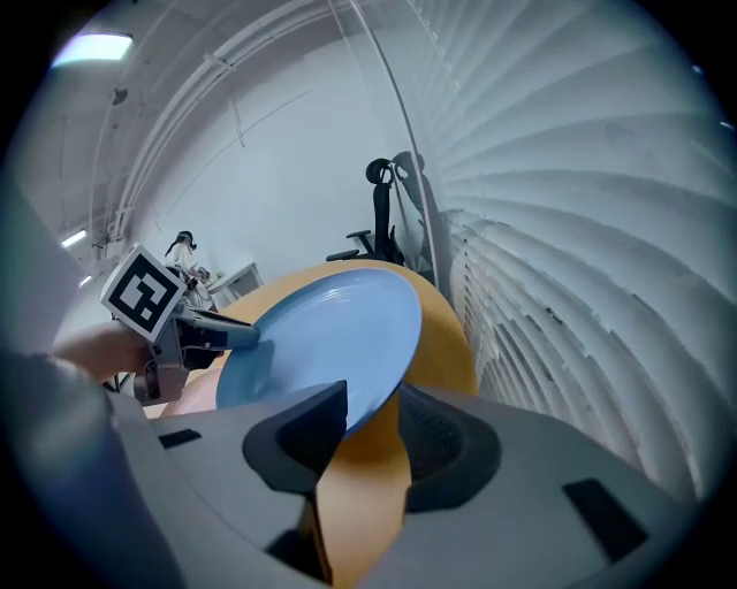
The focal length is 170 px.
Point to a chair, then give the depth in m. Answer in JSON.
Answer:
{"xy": [382, 217], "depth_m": 1.125}

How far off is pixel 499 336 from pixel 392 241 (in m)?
1.234

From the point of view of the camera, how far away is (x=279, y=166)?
1.380 meters

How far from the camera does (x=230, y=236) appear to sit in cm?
180.0

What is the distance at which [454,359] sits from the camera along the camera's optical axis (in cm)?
20.9

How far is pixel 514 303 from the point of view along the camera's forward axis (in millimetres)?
134

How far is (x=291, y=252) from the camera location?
187.6cm

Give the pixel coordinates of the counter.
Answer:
(356, 496)

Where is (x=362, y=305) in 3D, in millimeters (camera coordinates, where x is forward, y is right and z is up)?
(180, -10, -9)

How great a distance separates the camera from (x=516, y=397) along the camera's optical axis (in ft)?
0.413

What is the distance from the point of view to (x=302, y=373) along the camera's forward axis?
0.512 feet

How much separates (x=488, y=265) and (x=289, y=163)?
197.8 cm

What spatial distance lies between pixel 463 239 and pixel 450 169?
0.109 metres

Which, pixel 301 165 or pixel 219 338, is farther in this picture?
pixel 301 165

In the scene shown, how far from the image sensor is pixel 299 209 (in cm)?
161.5

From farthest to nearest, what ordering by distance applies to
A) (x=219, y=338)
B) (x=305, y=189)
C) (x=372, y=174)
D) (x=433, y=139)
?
1. (x=305, y=189)
2. (x=372, y=174)
3. (x=433, y=139)
4. (x=219, y=338)

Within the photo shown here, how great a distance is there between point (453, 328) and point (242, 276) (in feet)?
8.355

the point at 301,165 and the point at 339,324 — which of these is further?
the point at 301,165

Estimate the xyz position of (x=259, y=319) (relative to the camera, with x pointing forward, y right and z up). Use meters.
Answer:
(0.211, -0.152, -0.031)
